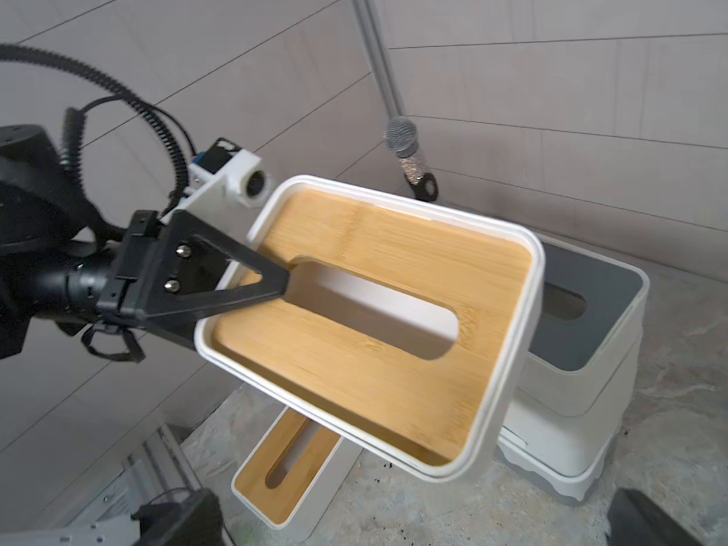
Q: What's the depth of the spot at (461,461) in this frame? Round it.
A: Depth: 0.17 meters.
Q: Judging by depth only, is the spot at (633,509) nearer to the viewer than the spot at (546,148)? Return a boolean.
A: True
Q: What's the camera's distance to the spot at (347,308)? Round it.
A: It's about 0.25 meters away.
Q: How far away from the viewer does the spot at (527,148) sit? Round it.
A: Maybe 0.70 meters.
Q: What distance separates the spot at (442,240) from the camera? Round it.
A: That's 0.23 meters.
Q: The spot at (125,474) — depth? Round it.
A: The camera is 0.77 meters from the spot at (125,474).
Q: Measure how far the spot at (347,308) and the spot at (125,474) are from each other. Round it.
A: They're about 0.73 meters apart.
